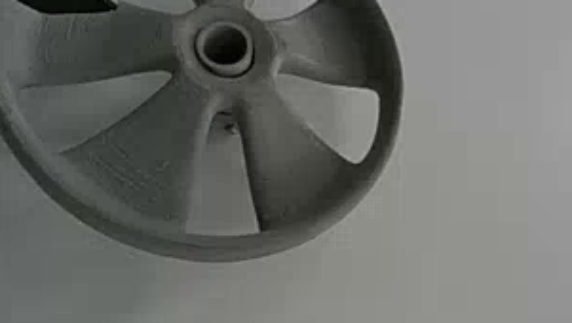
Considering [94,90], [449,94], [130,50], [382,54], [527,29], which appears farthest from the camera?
[527,29]

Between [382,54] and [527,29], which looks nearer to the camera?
[382,54]

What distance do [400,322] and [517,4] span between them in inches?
16.21

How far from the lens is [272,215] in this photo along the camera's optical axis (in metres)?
0.291

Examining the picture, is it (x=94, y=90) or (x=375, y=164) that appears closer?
(x=375, y=164)

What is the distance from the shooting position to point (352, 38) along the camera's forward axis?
1.143ft

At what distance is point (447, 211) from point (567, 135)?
18.5 centimetres

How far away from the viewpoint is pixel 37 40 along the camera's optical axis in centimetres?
28.8

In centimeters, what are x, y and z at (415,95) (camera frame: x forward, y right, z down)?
(43.2, 13.9, -7.0)

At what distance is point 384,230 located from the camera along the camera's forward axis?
0.381m

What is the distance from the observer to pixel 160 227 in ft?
0.829

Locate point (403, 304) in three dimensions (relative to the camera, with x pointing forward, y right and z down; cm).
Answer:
(36.2, 10.8, 13.2)

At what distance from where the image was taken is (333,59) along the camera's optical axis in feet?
1.126

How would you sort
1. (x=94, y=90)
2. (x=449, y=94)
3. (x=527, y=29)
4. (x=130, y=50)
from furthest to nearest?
(x=527, y=29), (x=449, y=94), (x=94, y=90), (x=130, y=50)

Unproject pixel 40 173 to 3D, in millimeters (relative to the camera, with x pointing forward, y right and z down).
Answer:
(240, -135, 7)

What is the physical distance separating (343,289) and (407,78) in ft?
0.763

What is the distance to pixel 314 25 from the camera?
345mm

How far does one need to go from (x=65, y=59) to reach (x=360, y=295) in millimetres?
294

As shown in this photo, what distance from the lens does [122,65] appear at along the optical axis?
0.296 meters

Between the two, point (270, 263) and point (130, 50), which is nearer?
point (130, 50)

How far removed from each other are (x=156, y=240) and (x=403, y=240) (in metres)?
0.233

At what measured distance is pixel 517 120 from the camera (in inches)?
17.25

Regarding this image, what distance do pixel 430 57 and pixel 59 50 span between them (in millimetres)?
352
